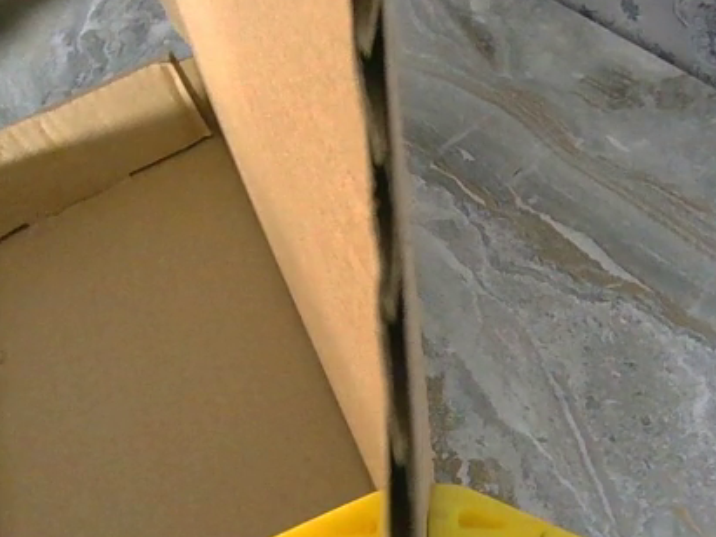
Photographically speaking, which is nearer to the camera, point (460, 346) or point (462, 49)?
point (460, 346)

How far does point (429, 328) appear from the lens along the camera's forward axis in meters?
0.280

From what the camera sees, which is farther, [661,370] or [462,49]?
[462,49]

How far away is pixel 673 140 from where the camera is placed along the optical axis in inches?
11.85

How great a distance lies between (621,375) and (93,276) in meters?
0.234

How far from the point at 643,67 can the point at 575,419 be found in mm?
186

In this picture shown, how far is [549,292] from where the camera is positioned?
0.276 meters

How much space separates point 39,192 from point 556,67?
0.262m

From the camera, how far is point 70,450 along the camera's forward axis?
272mm

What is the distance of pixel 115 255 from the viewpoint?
0.324 meters

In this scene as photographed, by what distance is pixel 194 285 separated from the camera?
0.997 ft

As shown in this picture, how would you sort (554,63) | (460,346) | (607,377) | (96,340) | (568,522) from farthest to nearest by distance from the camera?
1. (554,63)
2. (96,340)
3. (460,346)
4. (607,377)
5. (568,522)

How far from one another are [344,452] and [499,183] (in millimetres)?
142

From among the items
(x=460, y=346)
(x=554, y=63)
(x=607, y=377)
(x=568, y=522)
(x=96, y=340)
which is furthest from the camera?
(x=554, y=63)

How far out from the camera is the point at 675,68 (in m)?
0.322

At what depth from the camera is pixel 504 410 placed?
25.6 cm

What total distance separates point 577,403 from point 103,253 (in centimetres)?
22.2

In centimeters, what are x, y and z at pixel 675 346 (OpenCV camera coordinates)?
(12.2, 3.0, 25.2)

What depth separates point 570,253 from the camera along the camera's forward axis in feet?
0.929

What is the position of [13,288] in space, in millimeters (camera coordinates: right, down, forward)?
(-159, 9, 327)

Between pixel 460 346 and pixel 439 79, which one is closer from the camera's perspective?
pixel 460 346

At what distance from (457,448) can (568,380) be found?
0.050 metres

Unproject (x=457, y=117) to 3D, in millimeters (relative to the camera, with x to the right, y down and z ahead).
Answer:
(50, -75, 338)
